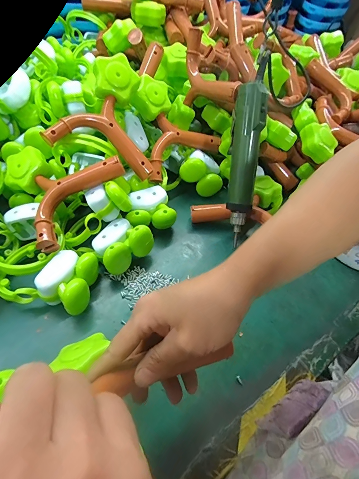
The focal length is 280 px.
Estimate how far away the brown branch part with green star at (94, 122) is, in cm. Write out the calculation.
Opposite edges: (105, 97), (149, 177)
True size across the view: about 13.8 cm
Size in the image = sqrt((149 - 105)^2 + (177 - 97)^2) = 91 px
Distance = focal length * true size / size in the image = 280 * 13.8 / 91 = 42.5 cm
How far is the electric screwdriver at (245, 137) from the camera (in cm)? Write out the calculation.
Opposite edges: (258, 64), (237, 246)
True size across the view: about 28.9 cm
Size in the image = sqrt((258 - 237)^2 + (246 - 64)^2) = 183 px
Distance = focal length * true size / size in the image = 280 * 28.9 / 183 = 44.2 cm
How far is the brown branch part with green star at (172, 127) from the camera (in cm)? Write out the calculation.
Opposite edges: (139, 86), (160, 182)
True size across the view: about 17.4 cm
Size in the image = sqrt((160 - 139)^2 + (182 - 86)^2) = 98 px
Distance = focal length * true size / size in the image = 280 * 17.4 / 98 = 49.7 cm
